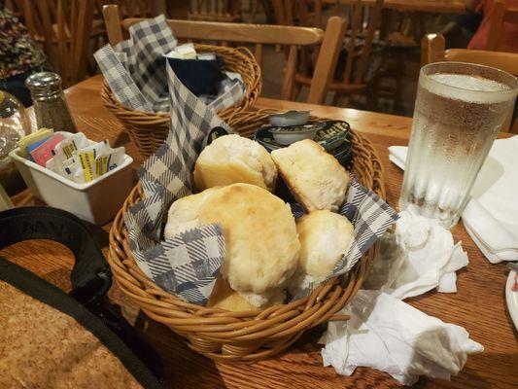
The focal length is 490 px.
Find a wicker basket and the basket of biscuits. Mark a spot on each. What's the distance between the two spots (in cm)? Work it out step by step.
Wicker basket: at (249, 324), depth ≈ 32.3 cm
Basket of biscuits: at (251, 234), depth ≈ 35.9 cm
Gap in the image plane ≈ 5.6 cm
Depth gap = 35.9 - 32.3 = 3.6 cm
Straight-line distance = √(gap in the image plane² + depth gap²) = √(5.6² + 3.6²) = 6.7 cm
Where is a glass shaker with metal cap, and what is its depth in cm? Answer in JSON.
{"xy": [50, 102], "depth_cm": 55.1}
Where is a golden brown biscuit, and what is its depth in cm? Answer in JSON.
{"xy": [312, 175], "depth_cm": 43.0}
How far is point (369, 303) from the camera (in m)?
0.39
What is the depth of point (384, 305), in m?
0.39
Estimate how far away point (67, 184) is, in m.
0.46
